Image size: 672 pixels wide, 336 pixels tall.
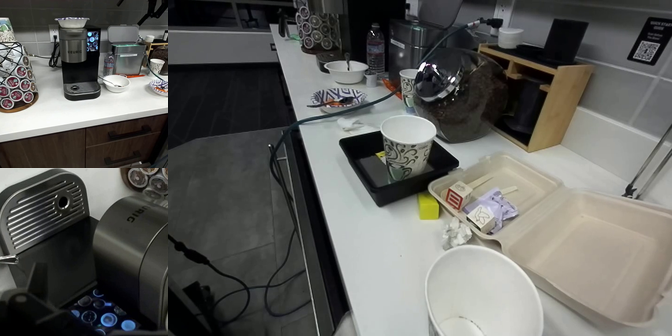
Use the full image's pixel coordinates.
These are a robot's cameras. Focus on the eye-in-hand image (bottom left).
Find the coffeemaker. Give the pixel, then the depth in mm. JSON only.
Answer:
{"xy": [126, 233], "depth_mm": 353}

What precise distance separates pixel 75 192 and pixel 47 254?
0.466 feet

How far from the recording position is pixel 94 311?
0.394 m

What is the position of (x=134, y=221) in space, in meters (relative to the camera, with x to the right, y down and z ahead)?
(0.065, -0.040, 0.352)

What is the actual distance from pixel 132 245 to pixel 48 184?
0.236 meters

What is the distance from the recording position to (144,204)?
0.374 meters

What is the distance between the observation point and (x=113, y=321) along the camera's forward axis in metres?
0.377

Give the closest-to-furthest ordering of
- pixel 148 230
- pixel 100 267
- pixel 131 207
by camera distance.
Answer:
pixel 148 230 < pixel 131 207 < pixel 100 267

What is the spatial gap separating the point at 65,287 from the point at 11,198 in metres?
0.181

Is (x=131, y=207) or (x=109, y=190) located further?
(x=109, y=190)

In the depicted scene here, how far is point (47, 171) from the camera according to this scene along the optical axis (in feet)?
1.734

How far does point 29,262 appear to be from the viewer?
1.644 ft

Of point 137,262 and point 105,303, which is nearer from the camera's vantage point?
point 137,262

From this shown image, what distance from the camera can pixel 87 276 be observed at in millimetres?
453

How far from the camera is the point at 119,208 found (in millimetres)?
376

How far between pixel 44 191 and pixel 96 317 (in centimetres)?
25.4

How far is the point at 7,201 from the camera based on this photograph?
463 mm

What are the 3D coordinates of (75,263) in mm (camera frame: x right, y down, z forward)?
(-16, 20, 484)
